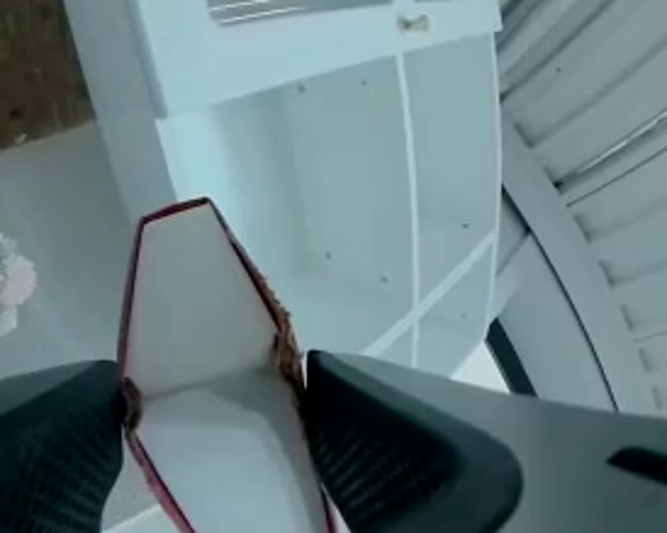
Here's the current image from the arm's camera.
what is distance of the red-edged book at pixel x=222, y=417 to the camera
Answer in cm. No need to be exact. About 9 cm.
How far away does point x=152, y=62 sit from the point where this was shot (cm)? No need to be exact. About 22 cm.
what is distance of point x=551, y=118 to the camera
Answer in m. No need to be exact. About 1.57 m.
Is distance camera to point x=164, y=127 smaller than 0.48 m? Yep.
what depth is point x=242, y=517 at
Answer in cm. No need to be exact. About 10 cm.
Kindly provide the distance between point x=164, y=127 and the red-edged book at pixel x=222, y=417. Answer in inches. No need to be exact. About 10 in.
